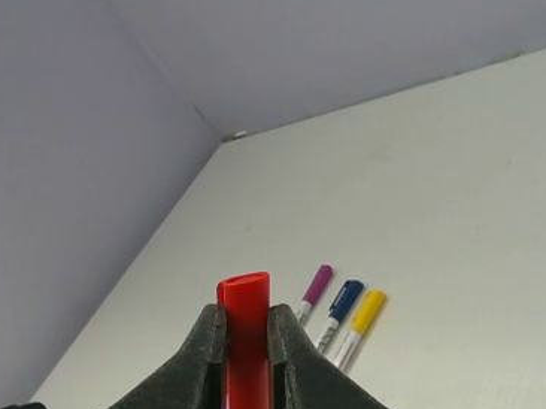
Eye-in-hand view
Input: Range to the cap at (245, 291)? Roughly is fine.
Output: 141 mm.
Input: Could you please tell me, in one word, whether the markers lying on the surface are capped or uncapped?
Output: Capped
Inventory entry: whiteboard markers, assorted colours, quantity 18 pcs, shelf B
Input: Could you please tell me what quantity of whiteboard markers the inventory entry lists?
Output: 18 pcs
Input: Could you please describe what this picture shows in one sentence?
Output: A dark gripper is at a red object, with three markers in purple, dark blue and yellow lying behind it on a pale surface beside grey walls.
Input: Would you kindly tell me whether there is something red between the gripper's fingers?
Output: Yes, there is a red object between the gripper's fingers.
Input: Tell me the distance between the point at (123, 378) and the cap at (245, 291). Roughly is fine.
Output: 537 mm.
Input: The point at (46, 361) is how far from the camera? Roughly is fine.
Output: 783 mm.
